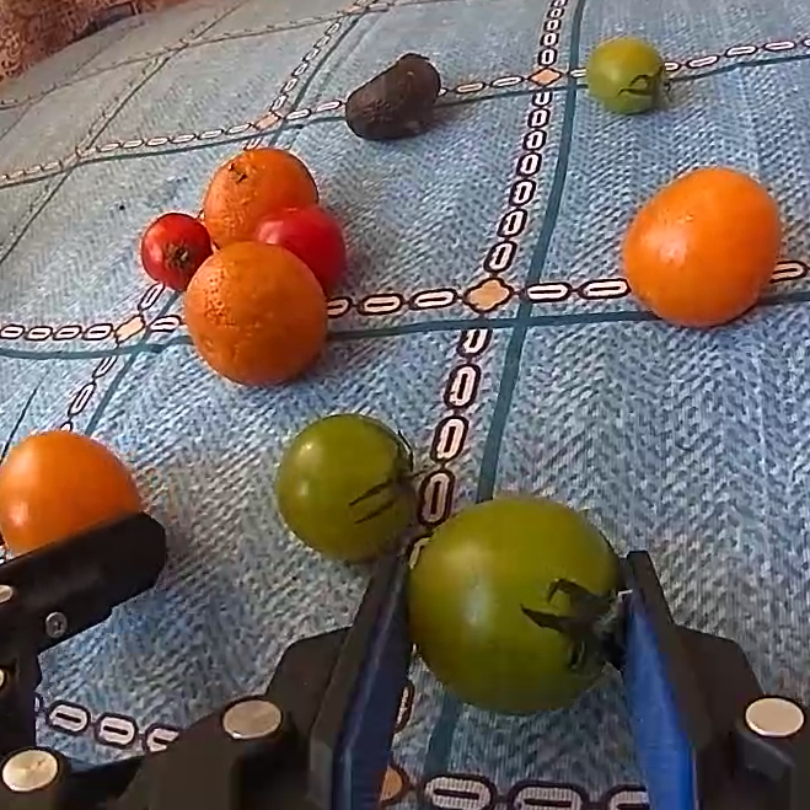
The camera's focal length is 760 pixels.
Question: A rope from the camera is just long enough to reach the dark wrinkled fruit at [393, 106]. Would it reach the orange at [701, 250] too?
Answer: yes

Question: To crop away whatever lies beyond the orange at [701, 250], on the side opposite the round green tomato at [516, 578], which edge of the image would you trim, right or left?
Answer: right

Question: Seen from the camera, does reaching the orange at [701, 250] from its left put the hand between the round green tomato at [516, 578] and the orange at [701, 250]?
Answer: yes

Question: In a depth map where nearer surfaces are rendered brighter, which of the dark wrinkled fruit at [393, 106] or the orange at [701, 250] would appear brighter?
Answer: the orange

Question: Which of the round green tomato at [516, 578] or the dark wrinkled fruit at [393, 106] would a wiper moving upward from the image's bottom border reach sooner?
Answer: the round green tomato

